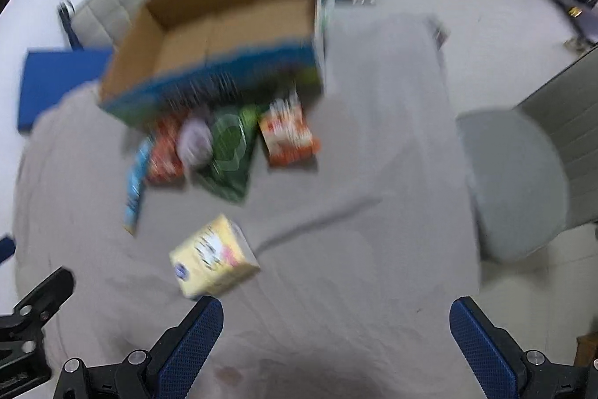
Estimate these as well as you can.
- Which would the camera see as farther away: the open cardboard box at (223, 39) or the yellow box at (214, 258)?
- The open cardboard box is more distant.
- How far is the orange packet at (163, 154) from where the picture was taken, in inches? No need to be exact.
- Roughly 12 in.
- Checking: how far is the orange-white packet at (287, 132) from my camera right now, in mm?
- Somewhere near 281 mm.
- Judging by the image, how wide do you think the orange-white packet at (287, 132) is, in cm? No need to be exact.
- 5 cm, roughly.
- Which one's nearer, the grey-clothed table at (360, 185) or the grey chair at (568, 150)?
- It looks like the grey-clothed table is nearer.
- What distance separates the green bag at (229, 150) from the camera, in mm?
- About 290 mm from the camera.
